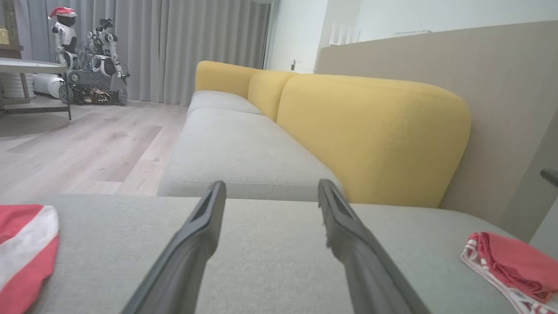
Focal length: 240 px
Taking depth into account, what's the distance between the point at column 148, row 122 and the point at column 172, row 119, in m? Format: JSON
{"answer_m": 0.32}
is the point at column 148, row 122 more distant from the lens than the point at column 91, row 201
Format: JSON
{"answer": true}
Find the distance between the point at column 97, row 146 and the camera. Measure in m. Format: JSON
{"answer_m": 1.53}
The point at column 326, row 58 vs the point at column 82, row 236: is the first one nearer the camera? Format: JSON
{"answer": false}
Estimate how far the point at column 82, row 236 lies from the point at column 91, row 201 in the physical scene. Measure in m. Format: JSON
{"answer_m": 0.11}
What is the direct line distance between the point at column 107, row 112 and the point at column 326, row 58, in m? Format: JSON
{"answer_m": 2.26}
